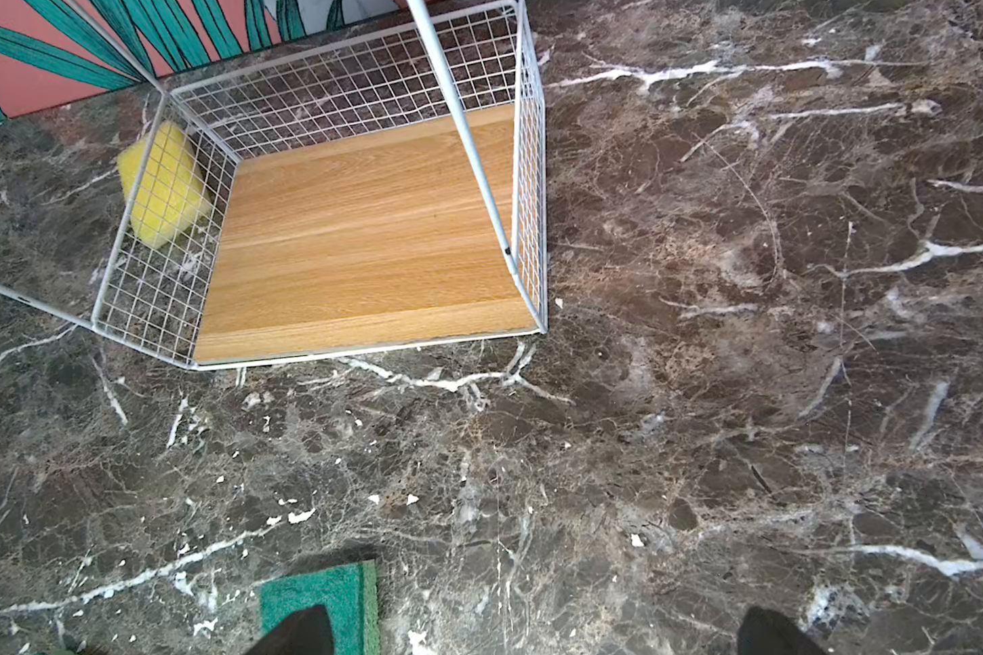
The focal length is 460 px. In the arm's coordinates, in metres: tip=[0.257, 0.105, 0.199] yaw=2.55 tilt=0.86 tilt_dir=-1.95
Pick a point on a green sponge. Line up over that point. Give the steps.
Green sponge: at (344, 588)
Spot straight below the gripper: (610, 586)
Error right in the image ≈ -0.162 m
Error up in the image ≈ -0.003 m
Image right, in the arm's axes = (cos(yaw), sin(yaw)) = (cos(2.55), sin(2.55)) = (-0.830, 0.558)
Image up, in the arm's axes = (-sin(yaw), cos(yaw)) = (-0.558, -0.830)
Move = error right * image right + error up * image up = -0.162 * (-0.830, 0.558) + (-0.003) * (-0.558, -0.830) = (0.136, -0.088) m
Target = tip + move = (0.257, 0.105) + (0.136, -0.088) = (0.393, 0.017) m
Length of the move = sqrt(0.136^2 + (-0.088)^2) = 0.162 m
Already lined up (within 0.02 m)? 0.162 >= 0.02, so no
